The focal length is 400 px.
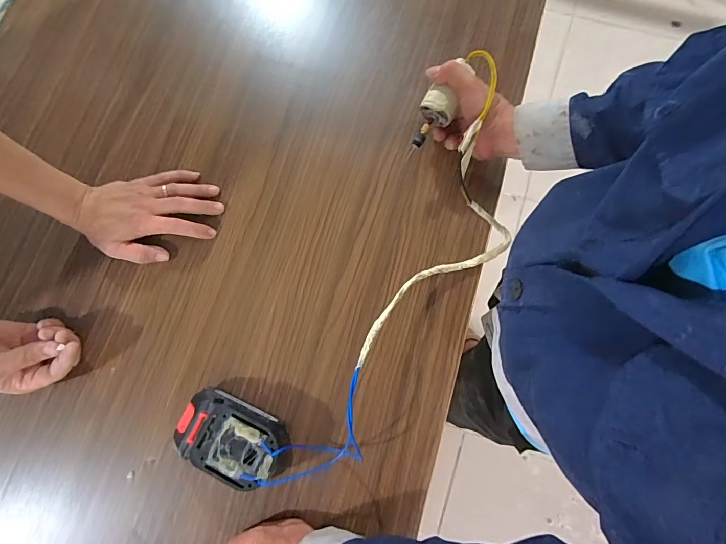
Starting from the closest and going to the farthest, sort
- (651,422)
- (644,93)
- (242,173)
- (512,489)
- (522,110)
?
1. (651,422)
2. (644,93)
3. (522,110)
4. (242,173)
5. (512,489)

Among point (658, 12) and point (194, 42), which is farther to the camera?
point (658, 12)

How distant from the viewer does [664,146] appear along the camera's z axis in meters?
0.250

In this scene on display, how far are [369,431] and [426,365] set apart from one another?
104 mm

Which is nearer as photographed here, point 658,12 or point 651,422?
point 651,422

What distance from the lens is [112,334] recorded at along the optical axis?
1.697 feet

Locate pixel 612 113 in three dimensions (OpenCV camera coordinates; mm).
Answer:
(247, -157, 396)

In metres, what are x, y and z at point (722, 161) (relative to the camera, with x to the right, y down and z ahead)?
(0.191, -0.059, 0.213)

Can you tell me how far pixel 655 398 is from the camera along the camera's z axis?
19.3 centimetres

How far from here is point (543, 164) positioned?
471 mm

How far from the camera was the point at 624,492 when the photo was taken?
0.631 feet

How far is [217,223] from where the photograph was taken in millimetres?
546

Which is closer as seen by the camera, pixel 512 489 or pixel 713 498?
pixel 713 498

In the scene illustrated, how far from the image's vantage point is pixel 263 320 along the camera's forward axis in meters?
0.514

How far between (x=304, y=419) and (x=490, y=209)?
357 millimetres

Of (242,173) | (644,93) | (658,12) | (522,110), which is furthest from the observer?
(658,12)

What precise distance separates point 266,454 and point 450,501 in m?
1.039

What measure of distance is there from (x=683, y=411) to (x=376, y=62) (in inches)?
22.65

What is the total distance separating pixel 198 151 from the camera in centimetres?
57.6

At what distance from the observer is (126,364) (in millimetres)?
510

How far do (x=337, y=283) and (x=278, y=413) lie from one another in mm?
175

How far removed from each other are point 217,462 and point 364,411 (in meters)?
0.170

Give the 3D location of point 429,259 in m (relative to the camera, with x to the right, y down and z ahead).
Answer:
(0.087, -0.016, 0.523)
